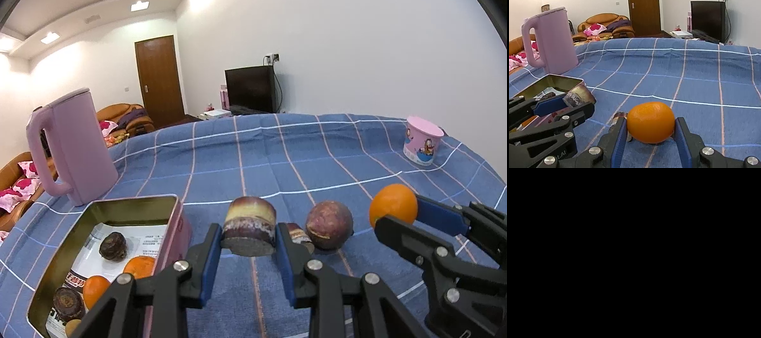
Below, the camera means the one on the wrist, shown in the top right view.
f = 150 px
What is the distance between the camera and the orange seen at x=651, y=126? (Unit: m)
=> 0.108 m
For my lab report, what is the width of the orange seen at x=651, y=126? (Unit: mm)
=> 37 mm
